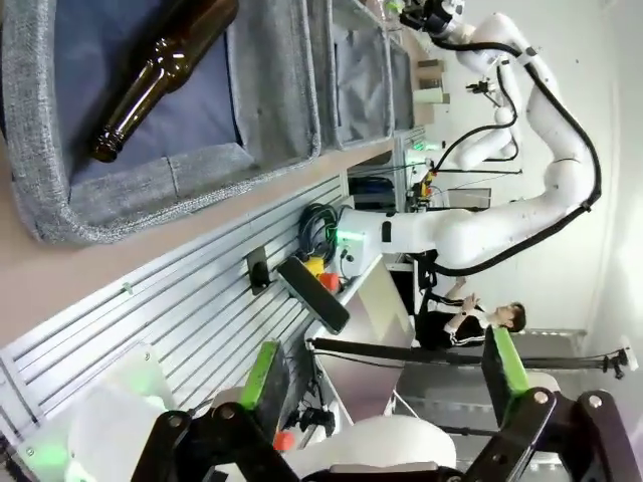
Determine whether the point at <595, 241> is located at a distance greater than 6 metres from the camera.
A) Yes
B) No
B)

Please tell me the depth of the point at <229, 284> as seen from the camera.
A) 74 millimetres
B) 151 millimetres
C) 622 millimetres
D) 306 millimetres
C)

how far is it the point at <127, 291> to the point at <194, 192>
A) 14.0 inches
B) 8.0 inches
B)

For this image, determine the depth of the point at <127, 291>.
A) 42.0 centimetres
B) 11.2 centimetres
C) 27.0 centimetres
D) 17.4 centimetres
A)

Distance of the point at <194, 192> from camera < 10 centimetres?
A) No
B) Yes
A)

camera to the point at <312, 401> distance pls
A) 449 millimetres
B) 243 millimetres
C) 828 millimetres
C)

